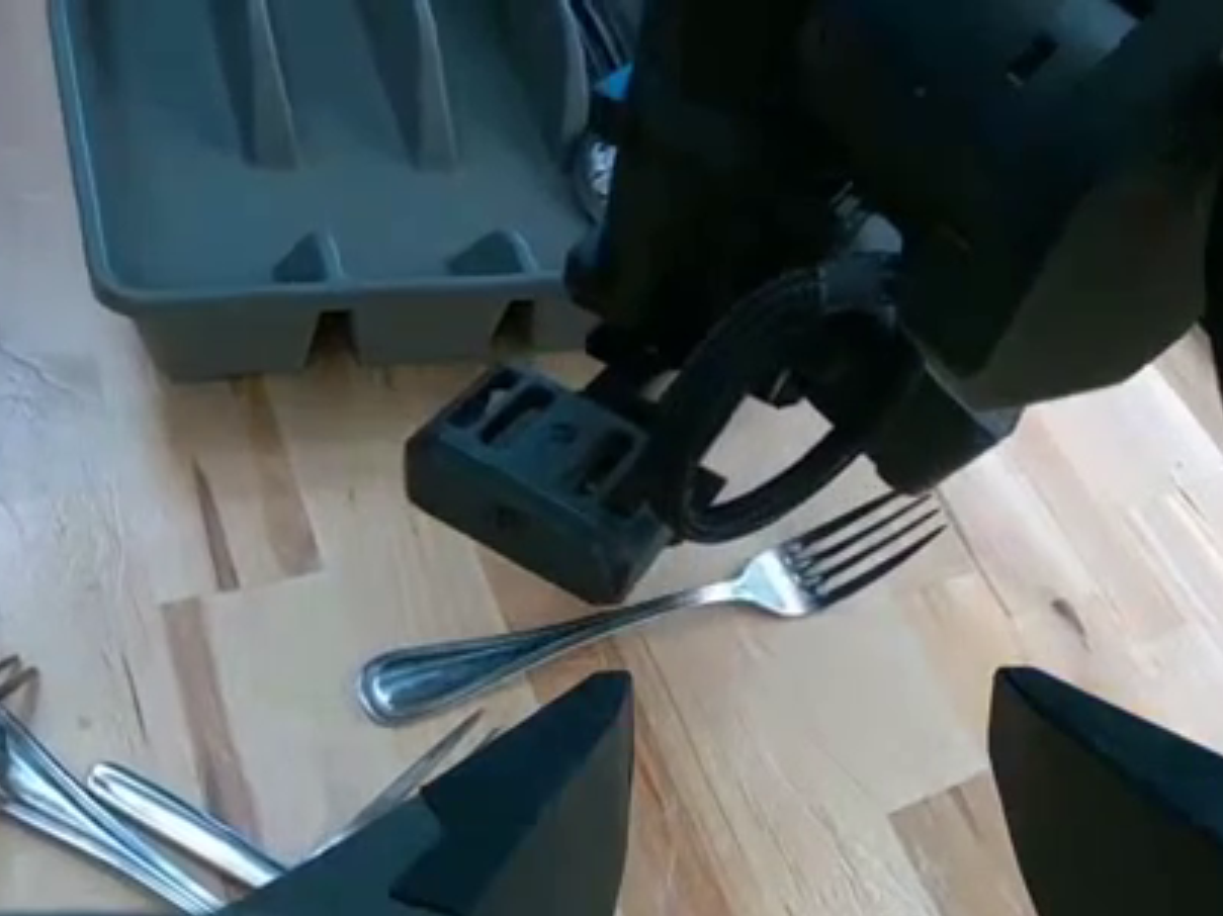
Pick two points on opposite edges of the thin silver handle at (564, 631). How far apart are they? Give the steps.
True span ≈ 10.5 cm
Opposite edges: (363, 698), (694, 588)
Span in pixels = √((694 - 363)² + (698 - 588)²) = 349 px
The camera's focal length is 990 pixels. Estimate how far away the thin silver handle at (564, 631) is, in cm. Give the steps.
Depth = focal length × true span / span in pixels = 990 × 10.5 / 349 = 29.8 cm
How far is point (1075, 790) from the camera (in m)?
0.085
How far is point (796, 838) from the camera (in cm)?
28.5
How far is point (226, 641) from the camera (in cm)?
26.3
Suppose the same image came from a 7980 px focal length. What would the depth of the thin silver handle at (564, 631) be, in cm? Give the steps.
Depth = focal length × true span / span in pixels = 7980 × 10.5 / 349 = 240.1 cm
